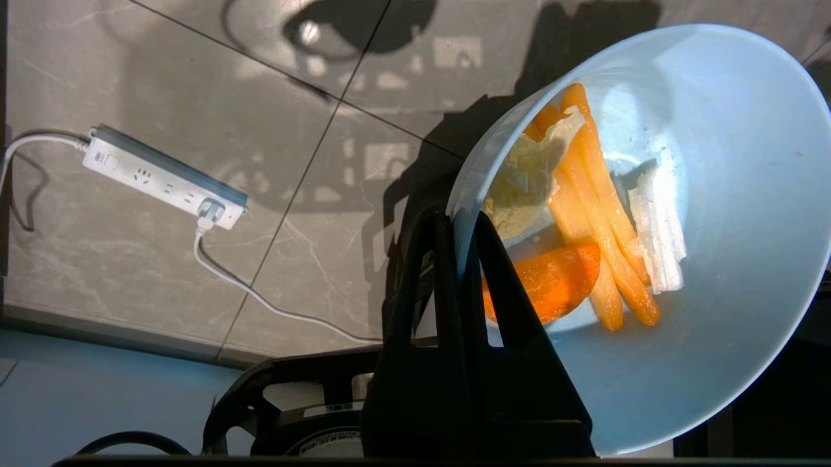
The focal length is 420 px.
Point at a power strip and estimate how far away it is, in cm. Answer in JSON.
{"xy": [119, 157], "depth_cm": 56.8}
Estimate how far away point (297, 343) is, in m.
0.936
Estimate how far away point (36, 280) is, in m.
0.727
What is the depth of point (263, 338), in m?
0.911
